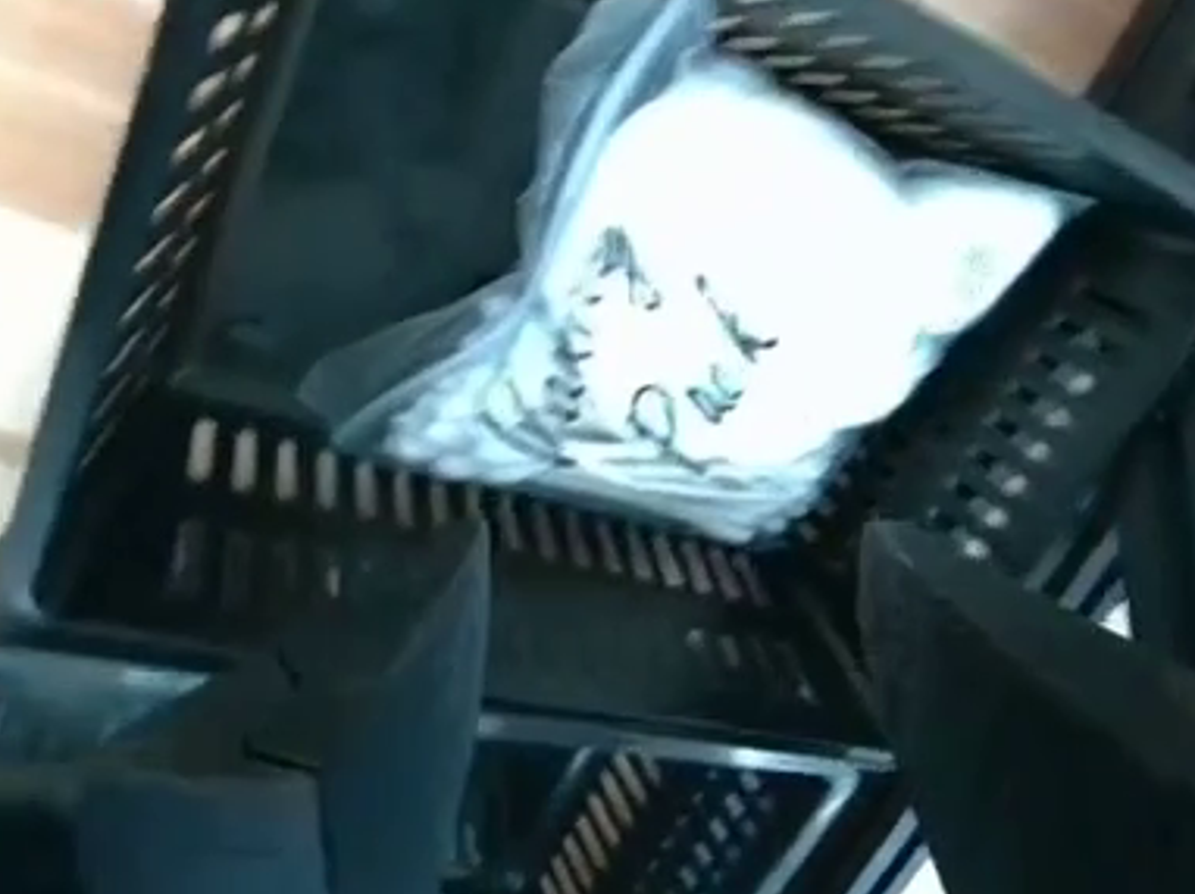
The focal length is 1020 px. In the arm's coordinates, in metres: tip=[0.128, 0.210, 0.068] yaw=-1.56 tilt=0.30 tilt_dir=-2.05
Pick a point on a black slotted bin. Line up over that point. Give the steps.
Black slotted bin: at (251, 170)
Spot straight below the gripper: (555, 344)
Error right in the picture ≈ -0.042 m
Error up in the picture ≈ 0.023 m
Picture right, in the arm's axes = (cos(yaw), sin(yaw)) = (cos(-1.56), sin(-1.56)) = (0.011, -1.000)
Picture up, in the arm's axes = (-sin(yaw), cos(yaw)) = (1.000, 0.011)
Move = error right × picture right + error up × picture up = -0.042 × (0.011, -1.000) + 0.023 × (1.000, 0.011) = (0.023, 0.042) m
Goal = tip + move = (0.128, 0.210) + (0.023, 0.042) = (0.151, 0.252) m
Length of the move = √(0.023² + 0.042²) = 0.048 m
Already lined up (within 0.02 m)? 0.048 ≥ 0.02, so no
